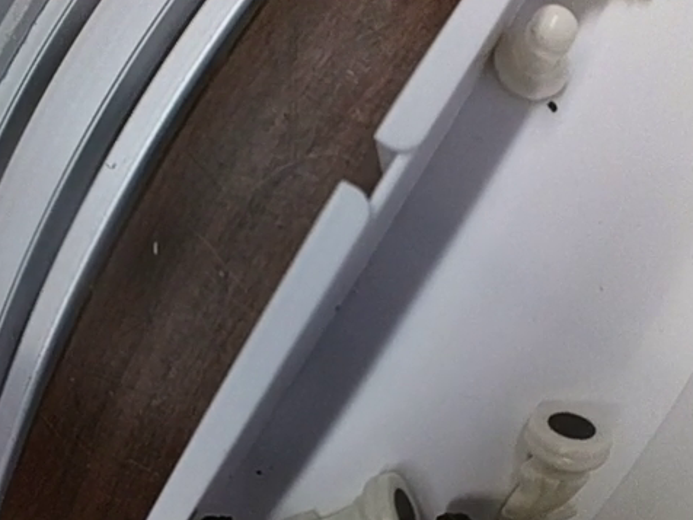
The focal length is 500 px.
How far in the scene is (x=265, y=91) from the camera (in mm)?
103

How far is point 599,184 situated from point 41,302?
133 millimetres

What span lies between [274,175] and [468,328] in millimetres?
51

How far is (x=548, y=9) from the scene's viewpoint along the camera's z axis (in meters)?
0.073

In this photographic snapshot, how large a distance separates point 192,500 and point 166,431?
1.87 inches

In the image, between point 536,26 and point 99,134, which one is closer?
point 536,26

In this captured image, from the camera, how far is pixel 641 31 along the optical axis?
0.298 feet

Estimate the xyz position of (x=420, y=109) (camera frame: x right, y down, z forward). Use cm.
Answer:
(0.9, -1.9, 5.9)

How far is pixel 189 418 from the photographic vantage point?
4.15 inches

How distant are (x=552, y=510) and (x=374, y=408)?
0.148 ft

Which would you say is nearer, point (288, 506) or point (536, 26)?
point (536, 26)

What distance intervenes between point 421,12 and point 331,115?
32 mm

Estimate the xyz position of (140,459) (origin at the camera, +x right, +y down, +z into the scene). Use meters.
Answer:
(-0.050, 0.049, 0.107)

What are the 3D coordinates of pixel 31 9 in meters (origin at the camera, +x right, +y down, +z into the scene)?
(-0.087, -0.071, 0.106)

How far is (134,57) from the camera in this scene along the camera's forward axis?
105 millimetres

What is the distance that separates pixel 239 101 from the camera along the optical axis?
103 mm

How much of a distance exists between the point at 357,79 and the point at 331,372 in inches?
2.43

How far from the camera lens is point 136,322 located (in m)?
0.106

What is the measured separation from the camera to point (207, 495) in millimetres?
66

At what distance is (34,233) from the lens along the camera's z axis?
10.8 centimetres
